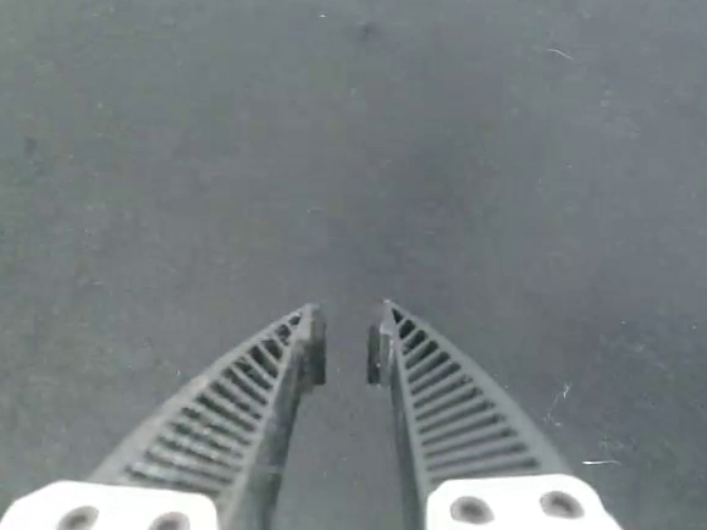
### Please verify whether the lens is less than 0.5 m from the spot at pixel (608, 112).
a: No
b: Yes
b

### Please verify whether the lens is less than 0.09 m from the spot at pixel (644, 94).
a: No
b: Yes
a

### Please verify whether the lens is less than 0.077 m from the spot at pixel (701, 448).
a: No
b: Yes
a

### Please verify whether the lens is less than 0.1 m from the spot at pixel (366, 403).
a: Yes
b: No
b

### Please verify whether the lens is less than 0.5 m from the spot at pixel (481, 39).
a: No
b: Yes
b

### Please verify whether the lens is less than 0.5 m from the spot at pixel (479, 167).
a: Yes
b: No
a

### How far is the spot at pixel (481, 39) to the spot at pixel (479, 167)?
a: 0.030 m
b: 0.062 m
b

